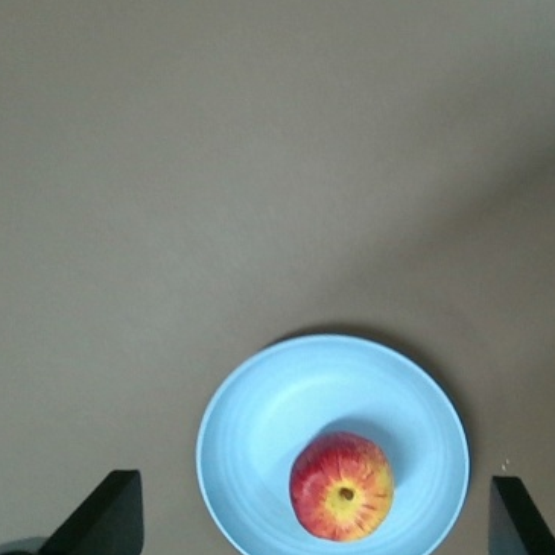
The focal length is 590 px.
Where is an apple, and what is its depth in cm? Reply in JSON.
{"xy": [341, 479], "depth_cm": 39.0}
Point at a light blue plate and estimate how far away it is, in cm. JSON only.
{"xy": [307, 386], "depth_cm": 43.9}
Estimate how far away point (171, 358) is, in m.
0.446
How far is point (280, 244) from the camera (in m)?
0.425
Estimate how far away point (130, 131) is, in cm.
41.7
